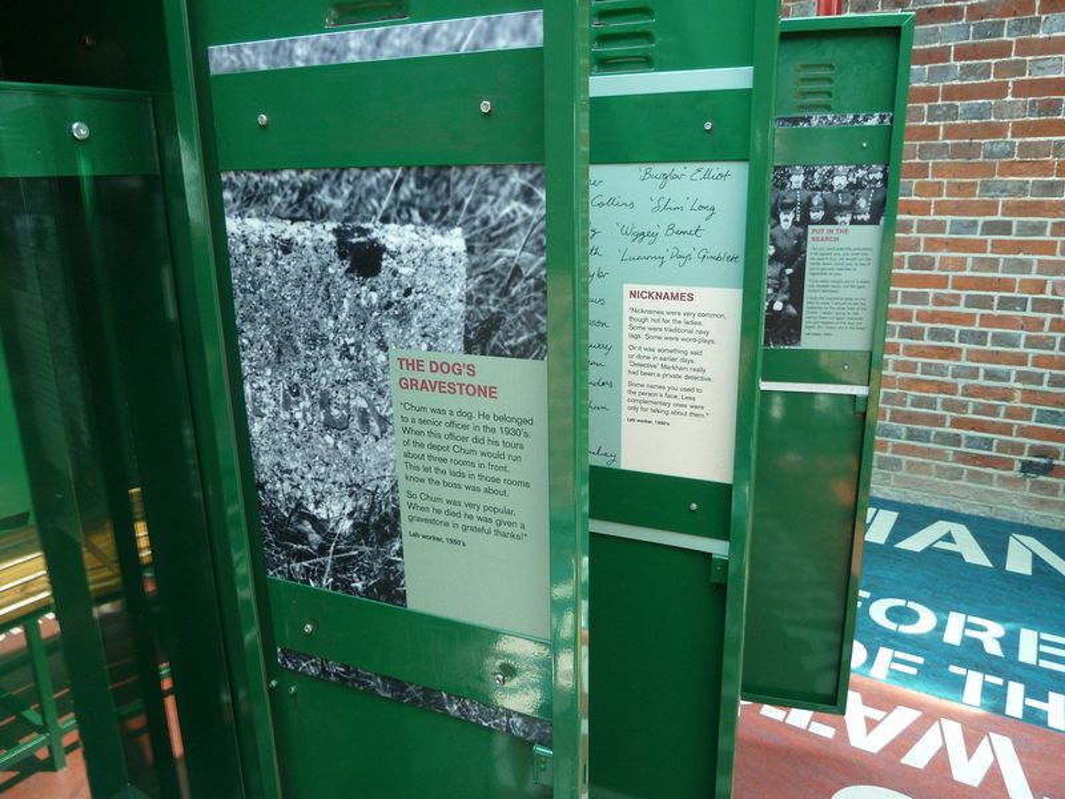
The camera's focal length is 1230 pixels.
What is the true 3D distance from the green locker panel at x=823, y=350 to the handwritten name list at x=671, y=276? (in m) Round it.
0.7
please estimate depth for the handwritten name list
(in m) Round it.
1.6
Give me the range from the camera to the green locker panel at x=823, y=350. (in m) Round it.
2.2
